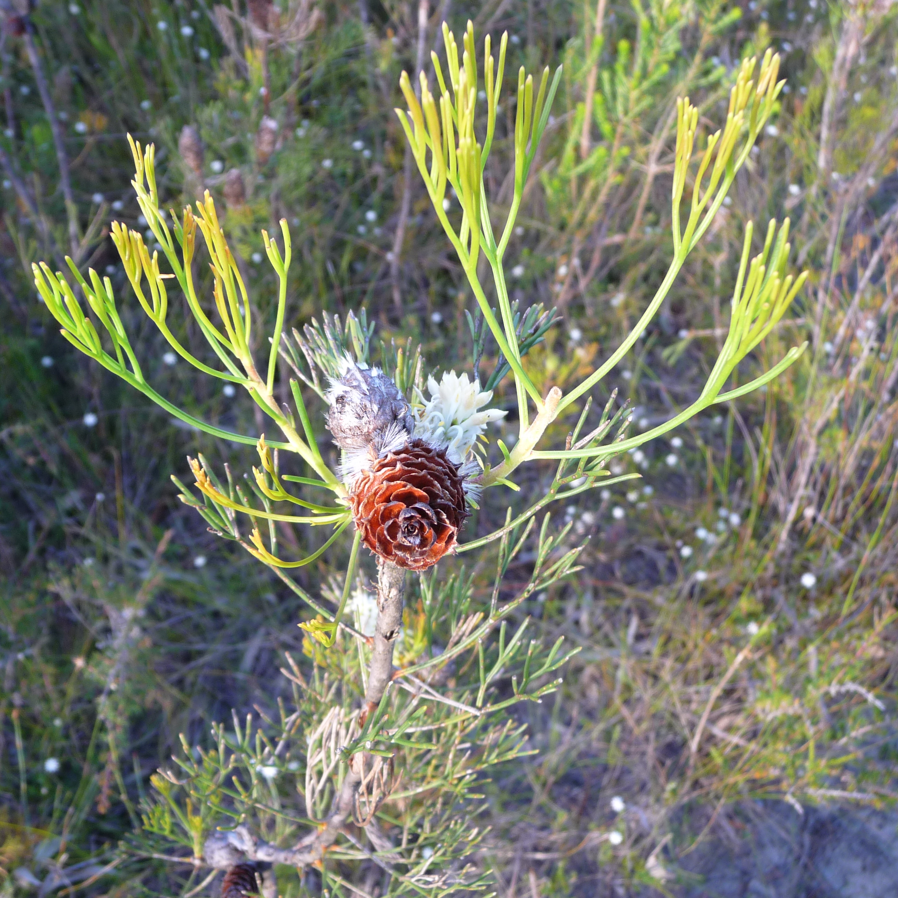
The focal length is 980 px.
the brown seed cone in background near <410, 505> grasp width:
2.2 cm
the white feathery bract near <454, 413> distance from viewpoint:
19.4 cm
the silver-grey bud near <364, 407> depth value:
18.7 cm
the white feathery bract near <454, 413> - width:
1.4 cm
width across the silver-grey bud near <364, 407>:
1.6 cm
